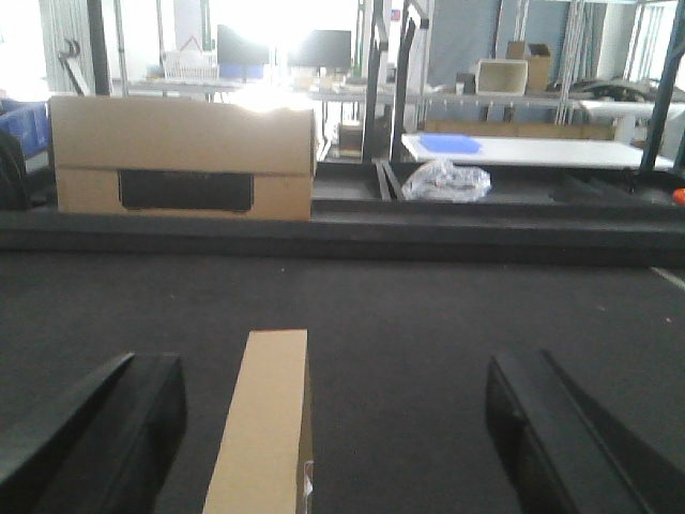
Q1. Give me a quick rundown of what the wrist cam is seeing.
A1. A narrow brown cardboard box sits on a dark surface, with blurry dark gripper fingers on either side. Behind it are a bigger cardboard box and some clear crumpled plastic. Further back there are shelves or benches with monitors and boxes, with bright light coming from behind.

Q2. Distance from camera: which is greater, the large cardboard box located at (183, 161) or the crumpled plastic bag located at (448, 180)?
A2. the crumpled plastic bag

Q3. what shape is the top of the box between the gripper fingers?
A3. It's a long, narrow rectangle.

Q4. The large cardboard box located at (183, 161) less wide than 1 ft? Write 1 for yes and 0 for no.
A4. 1

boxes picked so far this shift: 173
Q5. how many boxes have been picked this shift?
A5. 173 boxes have been picked so far this shift.

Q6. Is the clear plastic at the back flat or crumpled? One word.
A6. Crumpled

